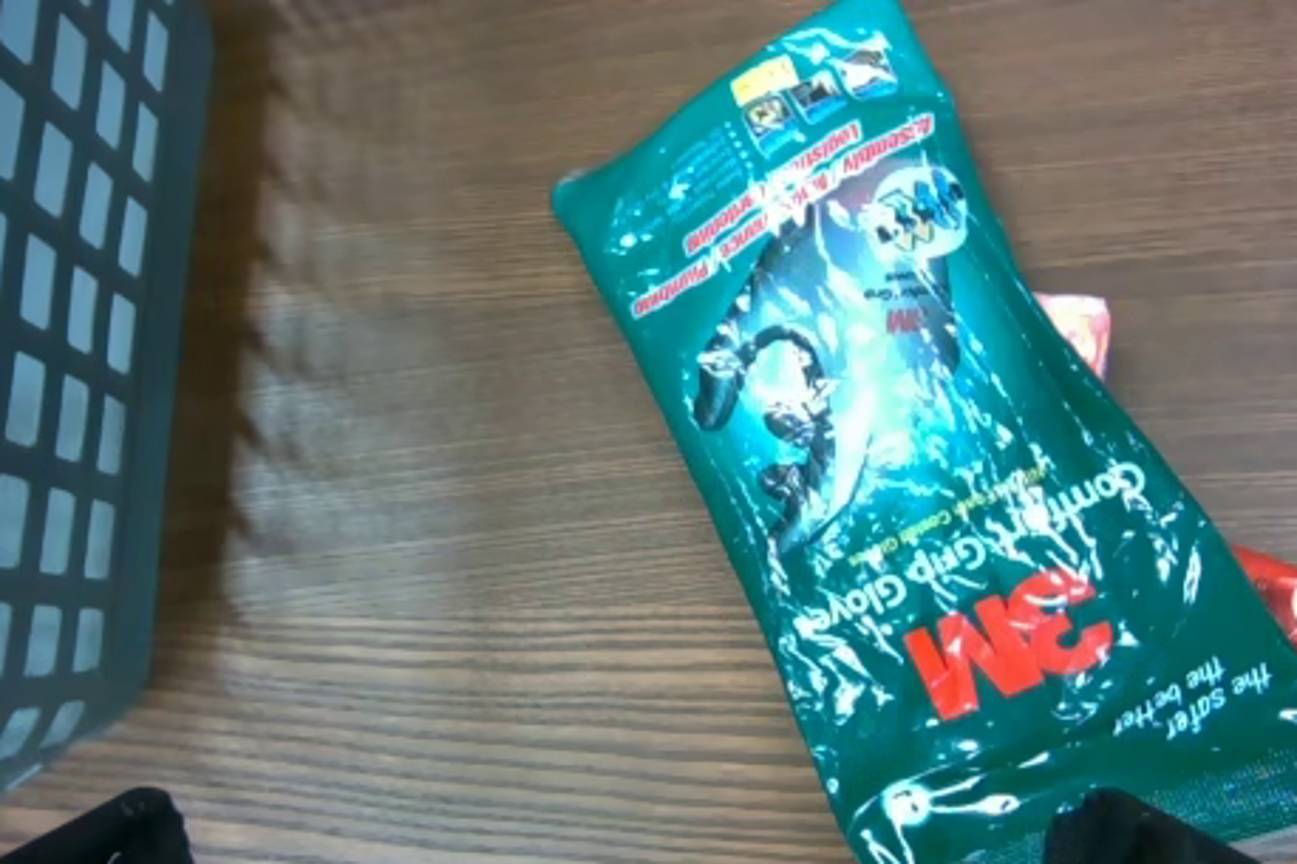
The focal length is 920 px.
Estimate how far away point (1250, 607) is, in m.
0.250
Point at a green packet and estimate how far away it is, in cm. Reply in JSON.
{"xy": [916, 485], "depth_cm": 28.9}
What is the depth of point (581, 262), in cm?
35.7
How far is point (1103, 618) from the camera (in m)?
0.264
